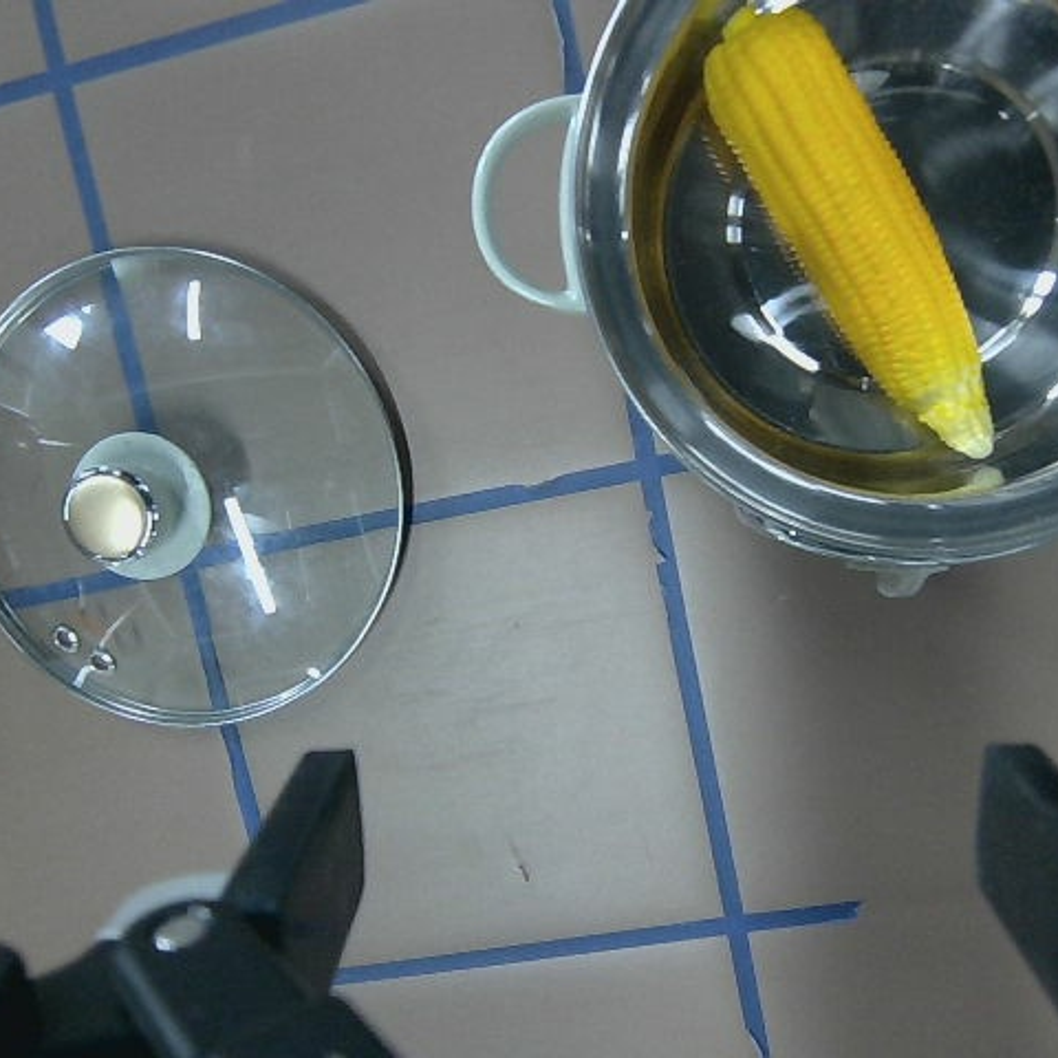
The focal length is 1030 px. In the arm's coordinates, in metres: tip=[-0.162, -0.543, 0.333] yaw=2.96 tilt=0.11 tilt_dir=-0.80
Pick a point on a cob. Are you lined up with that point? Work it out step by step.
Cob: at (792, 115)
Going straight down, the gripper lands at: (697, 506)
Gap right in the image ≈ 0.034 m
Gap up in the image ≈ 0.151 m
Image right, in the arm's axes = (cos(yaw), sin(yaw)) = (cos(2.96), sin(2.96)) = (-0.984, 0.181)
Image up, in the arm's axes = (-sin(yaw), cos(yaw)) = (-0.181, -0.984)
Move = gap right · image right + gap up · image up = 0.034 · (-0.984, 0.181) + 0.151 · (-0.181, -0.984) = (-0.061, -0.142) m
New position = tip + move = (-0.162, -0.543) + (-0.061, -0.142) = (-0.223, -0.685) m
Distance to move = √((-0.061)² + (-0.142)²) = 0.155 m
Lined up (within 0.02 m)? 0.155 ≥ 0.02, so no
